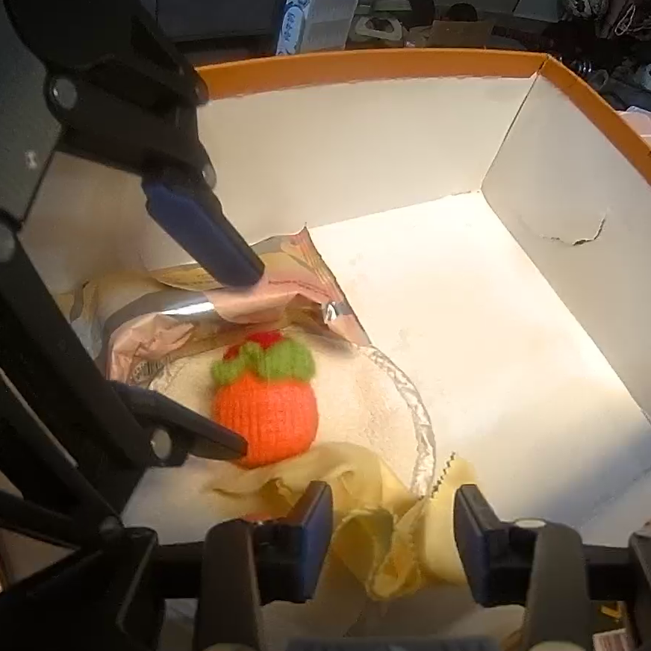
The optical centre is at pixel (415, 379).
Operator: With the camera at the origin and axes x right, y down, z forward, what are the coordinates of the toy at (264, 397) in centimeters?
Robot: (-4.6, 1.2, 18.8)
